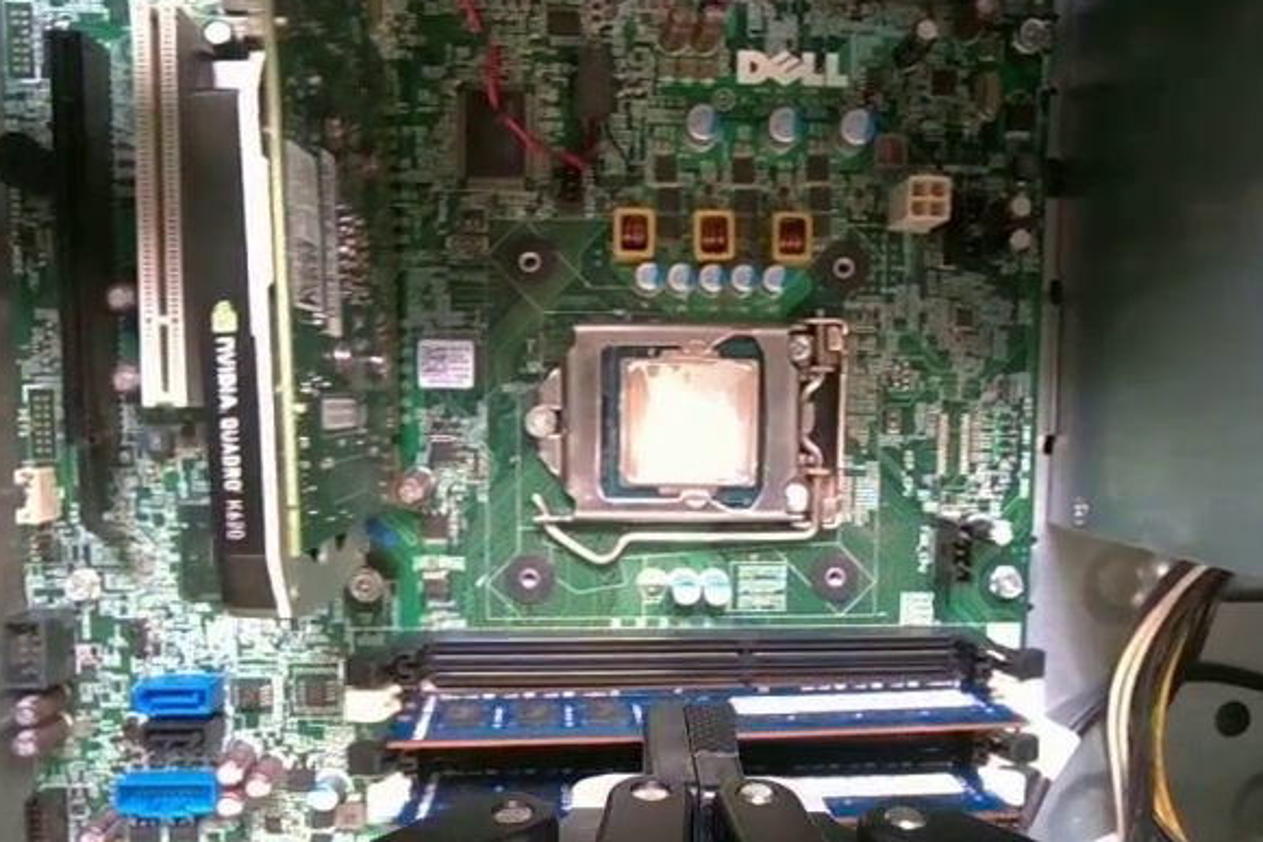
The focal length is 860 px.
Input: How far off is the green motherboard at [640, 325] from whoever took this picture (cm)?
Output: 20.2 centimetres or so.
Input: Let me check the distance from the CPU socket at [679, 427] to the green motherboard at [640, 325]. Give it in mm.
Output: approx 26 millimetres
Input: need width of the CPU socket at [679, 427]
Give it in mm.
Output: About 51 millimetres.
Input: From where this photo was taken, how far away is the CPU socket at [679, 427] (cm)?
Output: About 20.2 centimetres.
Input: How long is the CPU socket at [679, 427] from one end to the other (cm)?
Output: Somewhere around 7.3 centimetres.
